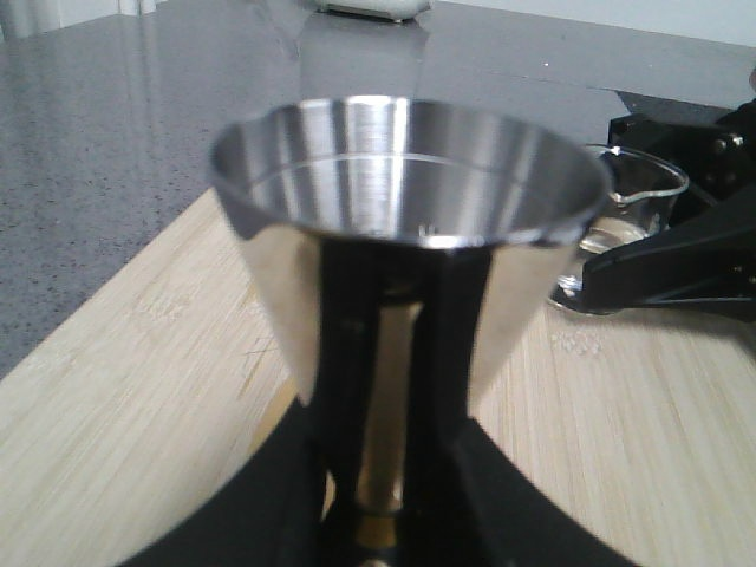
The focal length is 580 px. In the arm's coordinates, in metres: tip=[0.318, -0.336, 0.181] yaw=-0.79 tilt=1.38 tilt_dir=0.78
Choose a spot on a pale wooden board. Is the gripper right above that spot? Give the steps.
Pale wooden board: pixel (139, 406)
Spot straight below the gripper: (376, 425)
Gap right in the picture ≈ -0.069 m
Gap up in the picture ≈ 0.048 m
Picture right, in the arm's axes = (cos(yaw), sin(yaw)) = (cos(-0.79), sin(-0.79)) = (0.704, -0.710)
Picture up, in the arm's axes = (-sin(yaw), cos(yaw)) = (0.710, 0.704)
Move = gap right * picture right + gap up * picture up = -0.069 * (0.704, -0.710) + 0.048 * (0.710, 0.704) = (-0.014, 0.083) m
New position = tip + move = (0.318, -0.336) + (-0.014, 0.083) = (0.304, -0.253) m
Length of the move = sqrt((-0.014)^2 + 0.083^2) = 0.084 m
Lined up (within 0.02 m)? 0.084 >= 0.02, so no
